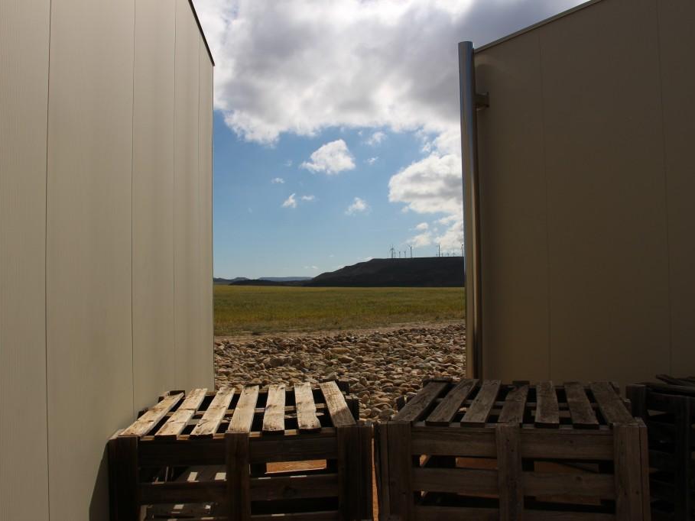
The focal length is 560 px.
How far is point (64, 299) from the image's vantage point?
253 cm

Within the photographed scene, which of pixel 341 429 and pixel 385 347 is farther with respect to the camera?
pixel 385 347

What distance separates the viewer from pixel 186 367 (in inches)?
210

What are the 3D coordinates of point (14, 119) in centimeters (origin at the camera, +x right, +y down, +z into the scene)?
(-128, -54, 213)

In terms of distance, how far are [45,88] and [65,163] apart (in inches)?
13.6

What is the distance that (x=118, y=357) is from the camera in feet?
10.8

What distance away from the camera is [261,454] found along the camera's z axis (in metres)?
2.81

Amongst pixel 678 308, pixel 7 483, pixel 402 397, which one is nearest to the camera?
pixel 7 483

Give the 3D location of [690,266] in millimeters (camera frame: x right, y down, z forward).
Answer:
(3010, 57, 4943)

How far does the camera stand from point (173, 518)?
10.3 ft

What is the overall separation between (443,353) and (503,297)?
24.9 ft

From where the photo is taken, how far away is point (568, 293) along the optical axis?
582cm

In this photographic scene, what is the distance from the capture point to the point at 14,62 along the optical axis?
2.14 m

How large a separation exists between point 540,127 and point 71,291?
516 centimetres

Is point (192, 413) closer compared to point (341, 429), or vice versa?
point (341, 429)

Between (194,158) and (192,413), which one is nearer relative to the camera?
(192,413)

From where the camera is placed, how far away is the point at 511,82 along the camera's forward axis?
6377mm

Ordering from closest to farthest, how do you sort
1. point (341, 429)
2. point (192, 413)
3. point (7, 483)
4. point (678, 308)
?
point (7, 483), point (341, 429), point (192, 413), point (678, 308)

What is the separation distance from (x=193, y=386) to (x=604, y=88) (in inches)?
202

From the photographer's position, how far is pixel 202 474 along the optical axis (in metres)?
4.17

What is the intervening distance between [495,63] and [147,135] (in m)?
4.29

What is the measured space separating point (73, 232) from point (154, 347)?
64.7 inches

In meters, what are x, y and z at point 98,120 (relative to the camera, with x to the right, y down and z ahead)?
(-1.36, -0.77, 3.02)
